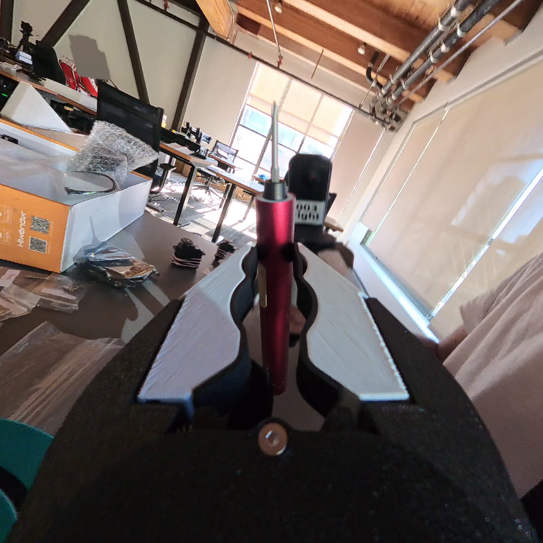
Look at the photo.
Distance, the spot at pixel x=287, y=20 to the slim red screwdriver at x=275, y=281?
613 centimetres.
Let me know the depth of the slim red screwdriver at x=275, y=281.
15 centimetres.
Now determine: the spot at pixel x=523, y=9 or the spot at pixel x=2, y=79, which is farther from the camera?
The spot at pixel x=2, y=79.
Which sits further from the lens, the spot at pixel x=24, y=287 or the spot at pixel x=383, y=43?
The spot at pixel x=383, y=43.
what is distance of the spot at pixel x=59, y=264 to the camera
31 centimetres.
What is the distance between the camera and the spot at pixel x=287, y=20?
446 centimetres.
